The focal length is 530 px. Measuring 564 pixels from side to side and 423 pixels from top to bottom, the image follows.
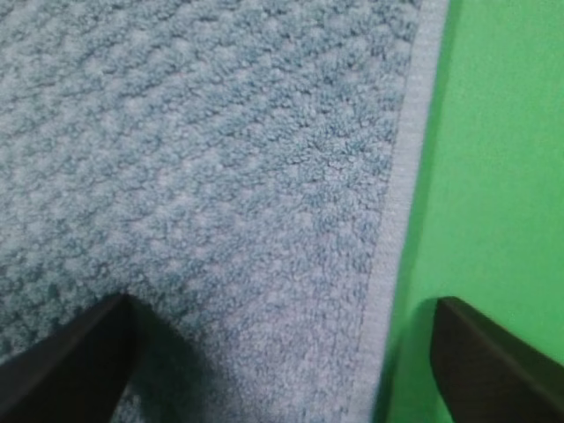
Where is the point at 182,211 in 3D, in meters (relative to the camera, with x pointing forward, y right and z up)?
(0.135, -0.023, 0.004)

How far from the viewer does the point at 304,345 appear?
138 millimetres

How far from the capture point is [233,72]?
132mm

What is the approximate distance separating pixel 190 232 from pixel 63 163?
0.036 metres

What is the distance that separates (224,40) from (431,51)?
5.0cm

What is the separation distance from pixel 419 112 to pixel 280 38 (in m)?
0.039

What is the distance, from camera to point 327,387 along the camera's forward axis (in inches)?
5.45

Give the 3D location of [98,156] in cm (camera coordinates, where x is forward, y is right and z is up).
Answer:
(13.5, -4.4, 1.8)

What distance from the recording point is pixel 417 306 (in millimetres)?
136

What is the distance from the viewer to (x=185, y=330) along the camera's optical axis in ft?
0.451

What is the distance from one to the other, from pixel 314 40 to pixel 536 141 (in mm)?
60

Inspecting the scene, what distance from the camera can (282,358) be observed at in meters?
0.138

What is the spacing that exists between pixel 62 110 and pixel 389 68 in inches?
3.21

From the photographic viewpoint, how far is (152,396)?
139 millimetres

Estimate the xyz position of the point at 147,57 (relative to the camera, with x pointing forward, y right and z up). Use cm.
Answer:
(13.3, -3.1, 4.2)

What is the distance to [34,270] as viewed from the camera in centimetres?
13.8

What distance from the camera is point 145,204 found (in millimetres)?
135
